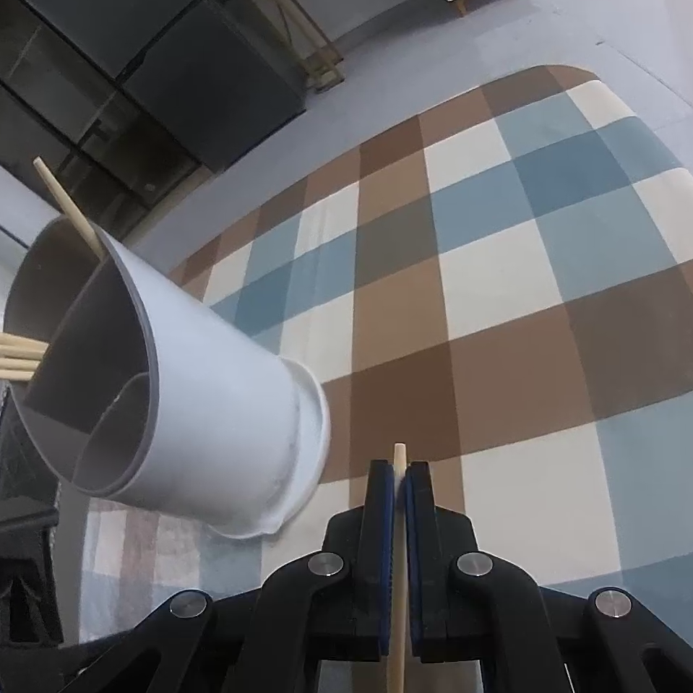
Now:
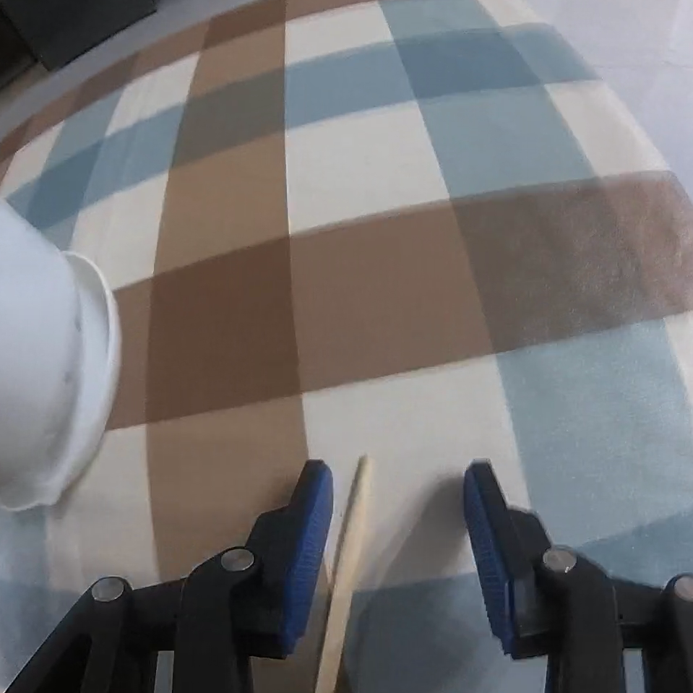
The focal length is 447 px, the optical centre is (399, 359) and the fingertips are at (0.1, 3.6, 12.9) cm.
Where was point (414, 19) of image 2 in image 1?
[525, 131]
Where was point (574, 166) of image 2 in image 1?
[659, 257]
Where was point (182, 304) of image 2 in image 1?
[374, 393]
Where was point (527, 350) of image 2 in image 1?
[620, 416]
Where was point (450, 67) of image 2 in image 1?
[558, 177]
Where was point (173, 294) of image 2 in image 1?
[367, 386]
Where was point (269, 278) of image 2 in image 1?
[437, 373]
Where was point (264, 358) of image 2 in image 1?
[434, 431]
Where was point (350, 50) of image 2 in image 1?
[478, 173]
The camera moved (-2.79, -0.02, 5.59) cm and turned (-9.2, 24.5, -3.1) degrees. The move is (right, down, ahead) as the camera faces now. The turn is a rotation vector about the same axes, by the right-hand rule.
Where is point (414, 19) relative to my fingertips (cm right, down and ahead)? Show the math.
Same point in image 1: (525, 131)
Lens distortion: too large to triangulate
Estimated depth ≈ 21.0 cm
Right of the camera ≈ 0.9 cm
Down from the camera ≈ -20.4 cm
From the fingertips = (right, down, depth) - fingertips = (0.9, -20.4, 21.0) - (0.1, 3.6, 12.9) = (0.8, -24.0, 8.1) cm
Would the fingertips close on that exact spot? no
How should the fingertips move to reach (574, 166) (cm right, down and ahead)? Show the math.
Same point in image 1: (659, 257)
Lens distortion: too large to triangulate
Estimated depth ≈ 16.0 cm
Right of the camera ≈ 7.1 cm
Down from the camera ≈ -7.9 cm
From the fingertips = (right, down, depth) - fingertips = (7.1, -7.9, 16.0) - (0.1, 3.6, 12.9) = (7.0, -11.5, 3.1) cm
Would the fingertips close on that exact spot? no
